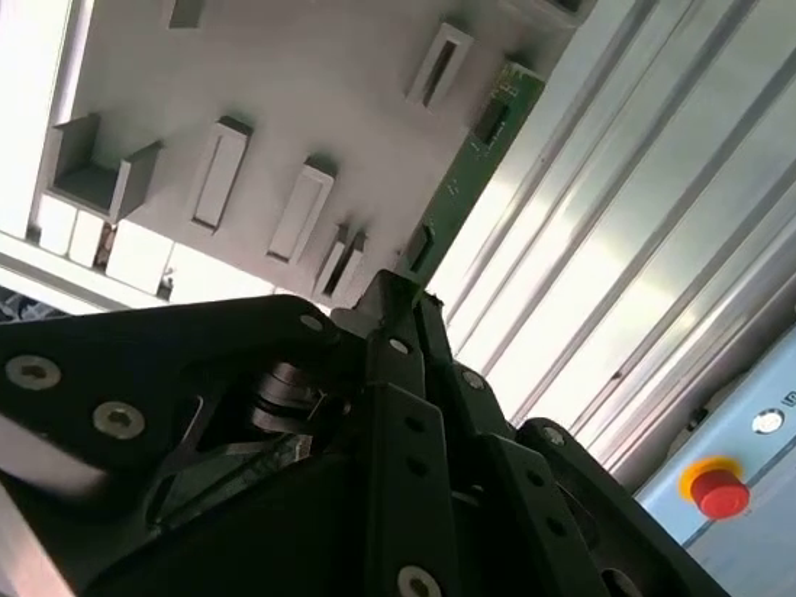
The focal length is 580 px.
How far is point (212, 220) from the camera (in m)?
0.308
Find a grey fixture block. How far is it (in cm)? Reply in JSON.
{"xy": [106, 191], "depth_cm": 28.8}
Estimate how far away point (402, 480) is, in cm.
7.8
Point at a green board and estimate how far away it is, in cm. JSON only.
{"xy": [428, 235], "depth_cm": 16.4}
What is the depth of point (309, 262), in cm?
32.5
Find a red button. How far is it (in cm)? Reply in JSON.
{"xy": [721, 496], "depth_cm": 33.6}
